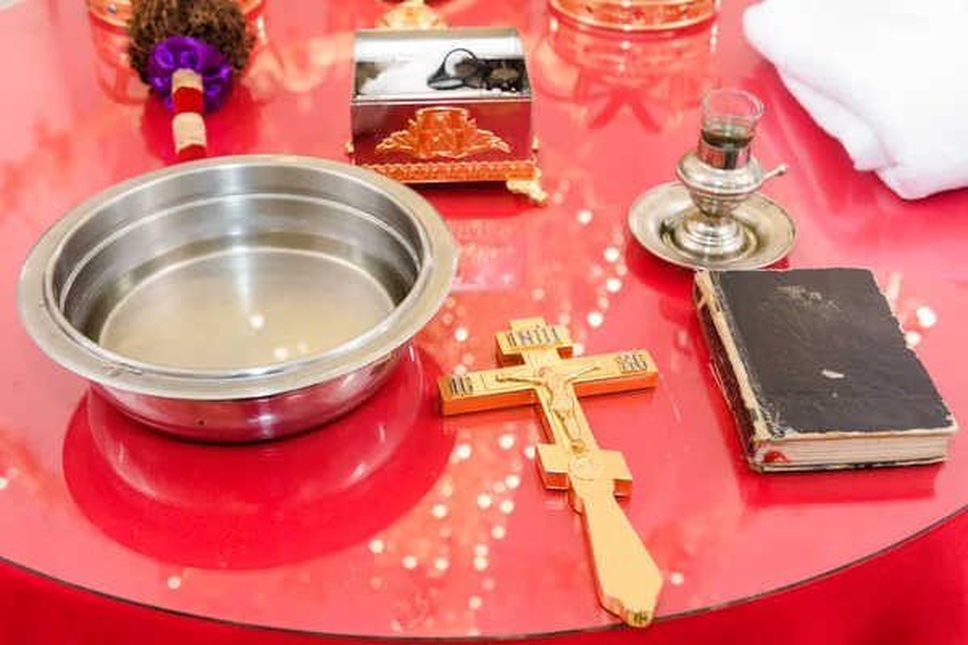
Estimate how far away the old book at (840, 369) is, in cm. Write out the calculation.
Edges: (694, 274), (947, 457)
Real span ~ 23.2 cm
Apparent span = sqrt((947 - 694)**2 + (457 - 274)**2) = 312 px
Focal length ~ 1030 px
Distance = focal length * real span / apparent span = 1030 * 23.2 / 312 = 76.6 cm
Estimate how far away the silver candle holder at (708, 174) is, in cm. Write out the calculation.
Edges: (722, 88), (722, 270)
Real span ~ 17.0 cm
Apparent span = 270 - 88 = 182 px
Distance = focal length * real span / apparent span = 1030 * 17.0 / 182 = 96.2 cm
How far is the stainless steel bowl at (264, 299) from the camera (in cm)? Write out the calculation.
Edges: (16, 286), (452, 286)
Real span ~ 37.4 cm
Apparent span = 452 - 16 = 436 px
Distance = focal length * real span / apparent span = 1030 * 37.4 / 436 = 88.4 cm
